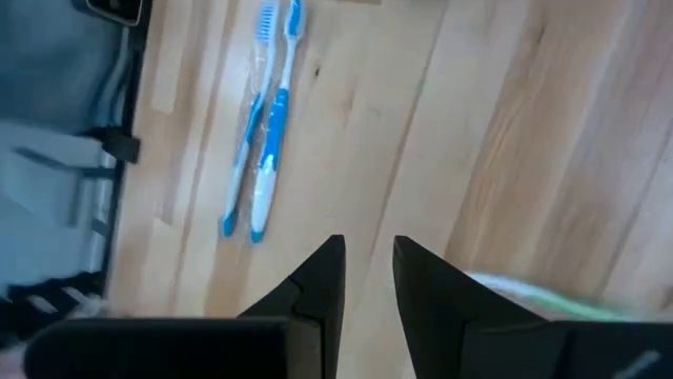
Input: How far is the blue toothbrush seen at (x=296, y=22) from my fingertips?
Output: 18.6 cm away.
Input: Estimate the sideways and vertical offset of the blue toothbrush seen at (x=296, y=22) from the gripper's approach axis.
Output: Move the gripper 3.9 cm left and 8.2 cm up.
